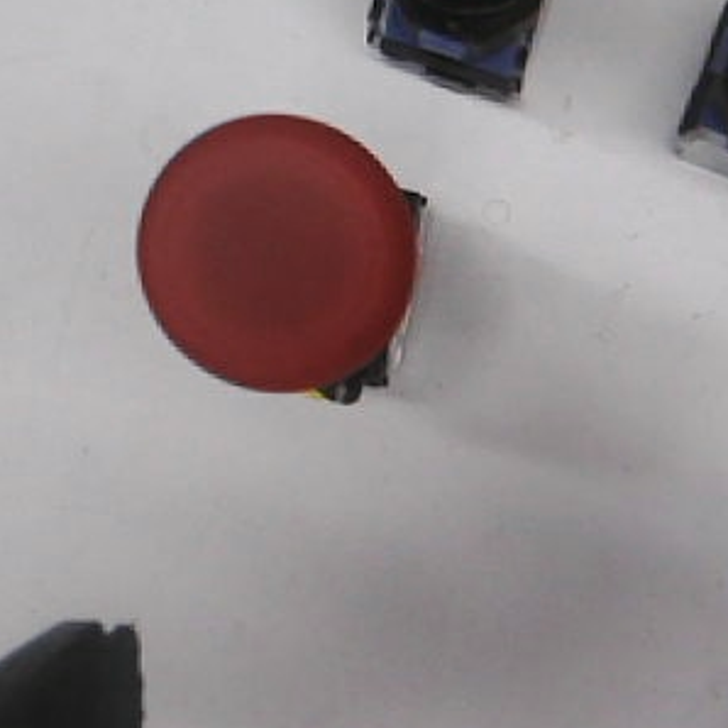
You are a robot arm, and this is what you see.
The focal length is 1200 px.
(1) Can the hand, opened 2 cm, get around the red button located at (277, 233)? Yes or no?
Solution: No.
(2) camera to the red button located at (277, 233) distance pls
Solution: Close to 6.6 in.
